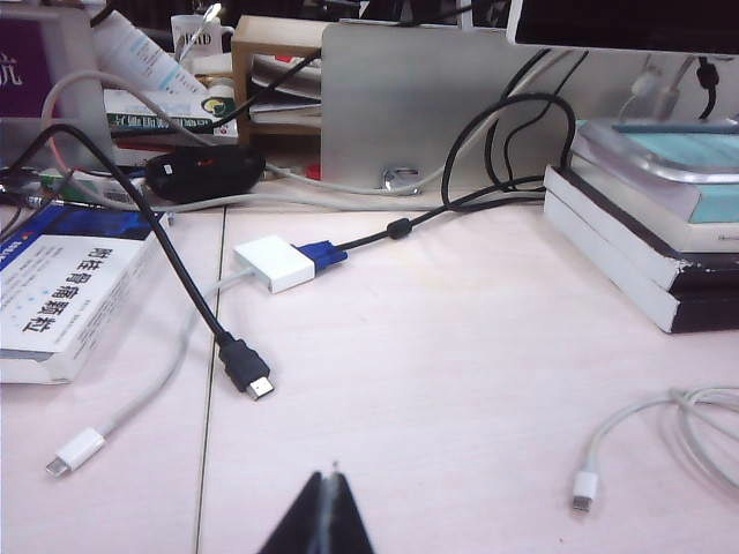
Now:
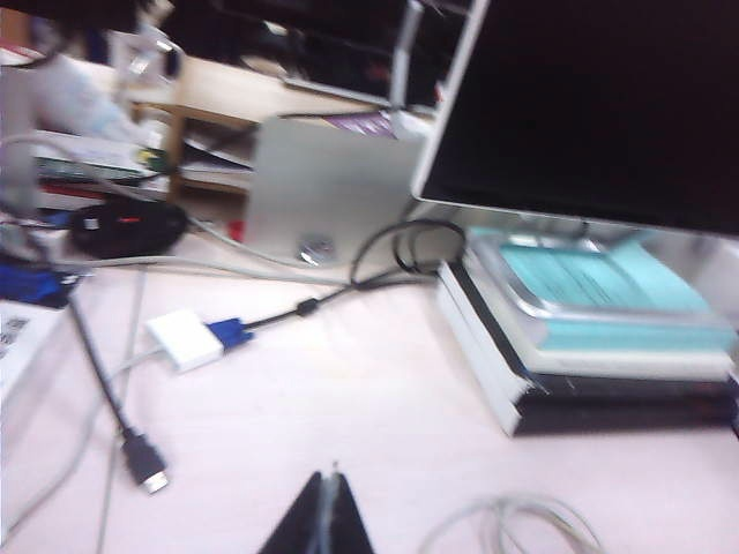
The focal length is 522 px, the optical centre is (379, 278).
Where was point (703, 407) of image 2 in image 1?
out of view
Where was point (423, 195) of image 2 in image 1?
[518, 38]
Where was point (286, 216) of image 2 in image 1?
[364, 143]
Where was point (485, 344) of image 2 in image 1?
[616, 236]
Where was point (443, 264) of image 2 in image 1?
[547, 171]
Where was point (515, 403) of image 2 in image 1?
[669, 289]
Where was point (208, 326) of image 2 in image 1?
[297, 248]
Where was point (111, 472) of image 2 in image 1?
[211, 382]
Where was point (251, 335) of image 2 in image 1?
[343, 256]
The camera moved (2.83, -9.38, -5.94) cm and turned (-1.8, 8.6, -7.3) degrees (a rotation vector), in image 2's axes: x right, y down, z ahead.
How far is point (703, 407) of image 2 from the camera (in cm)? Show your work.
Same point in image 1: out of view, so can't triangulate
Depth ~ 54.8 cm
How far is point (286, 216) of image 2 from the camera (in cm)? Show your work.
Same point in image 1: (364, 143)
Lens distortion: small
With the camera's turn undone = (364, 143) rotated by (1.8, -8.6, 7.3) degrees = (303, 118)
Shift in y = 118 - 216 = -98 px
Pixels from centre = 118 - 278 = -160 px
Depth = (focal length * move down - pixels from centre * move ahead) / shift = (522 * (-9.38) - (-160) * (-5.94)) / (-98) = (-4896.36 - 950.4) / (-98) = -5846.76 / (-98) = 59.7 cm
